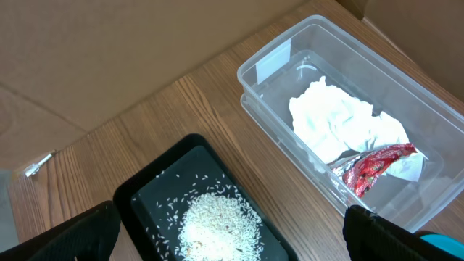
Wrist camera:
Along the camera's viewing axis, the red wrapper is 365 mm out.
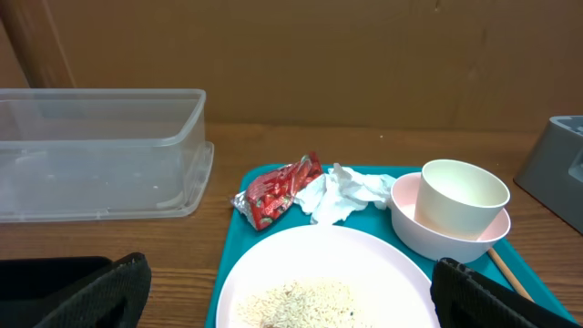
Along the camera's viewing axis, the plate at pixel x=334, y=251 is 304 mm out.
